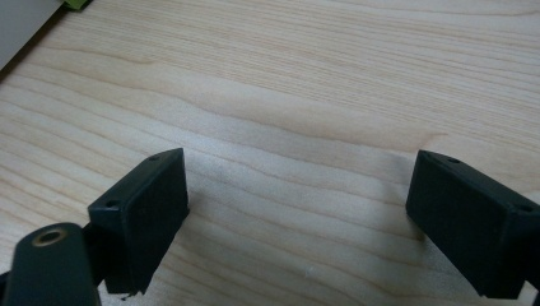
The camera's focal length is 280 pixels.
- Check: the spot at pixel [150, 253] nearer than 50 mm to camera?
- No
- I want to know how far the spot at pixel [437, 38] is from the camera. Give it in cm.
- 14 cm
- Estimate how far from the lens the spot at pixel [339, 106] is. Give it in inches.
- 5 in
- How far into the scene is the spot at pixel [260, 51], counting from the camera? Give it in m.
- 0.14 m
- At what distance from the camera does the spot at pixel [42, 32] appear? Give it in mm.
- 144 mm
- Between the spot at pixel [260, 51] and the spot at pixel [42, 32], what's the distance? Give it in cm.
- 12 cm
